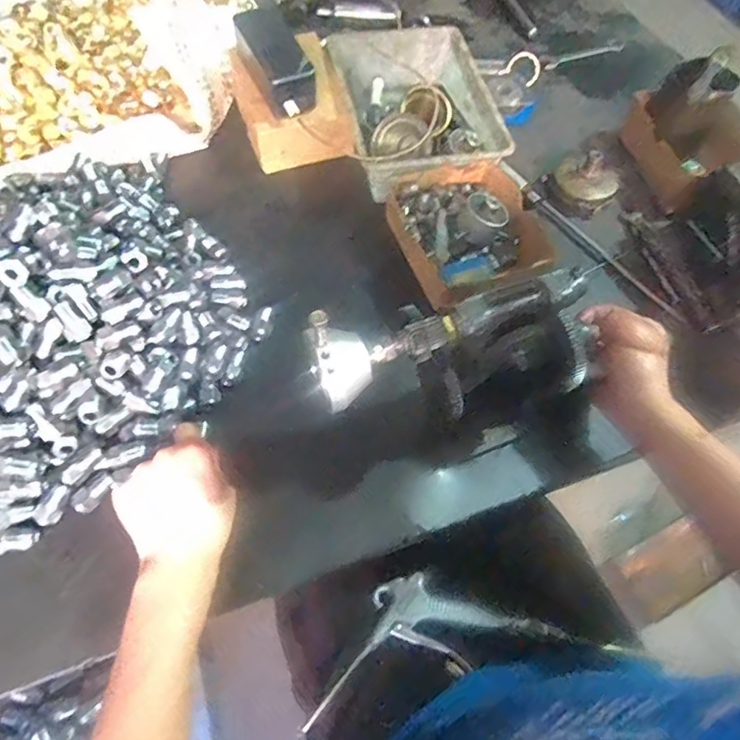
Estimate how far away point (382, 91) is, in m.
0.639
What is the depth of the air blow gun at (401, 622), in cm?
52.8
